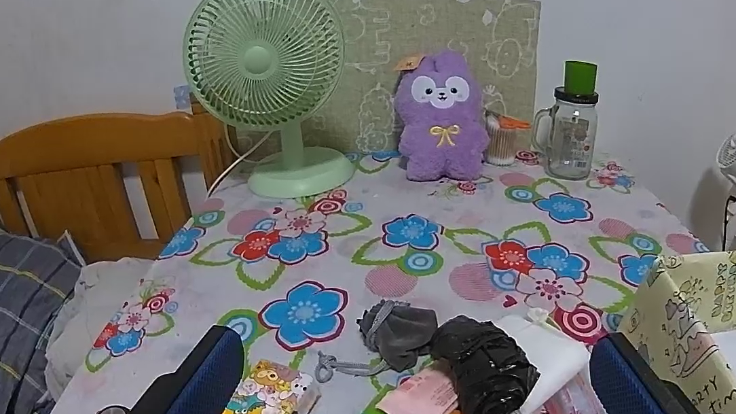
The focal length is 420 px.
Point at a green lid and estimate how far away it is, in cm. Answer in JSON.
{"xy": [581, 73], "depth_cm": 57.9}
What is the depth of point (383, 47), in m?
0.685
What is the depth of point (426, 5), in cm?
65.5
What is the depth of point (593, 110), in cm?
59.8
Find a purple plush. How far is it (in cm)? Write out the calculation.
Position in the image: (438, 98)
Opposite edges: (403, 120), (481, 113)
Size in the image = sqrt((481 - 403)^2 + (120 - 113)^2) = 78 px
True size: about 12.5 cm
Depth = focal length * true size / size in the image = 420 * 12.5 / 78 = 67.3 cm
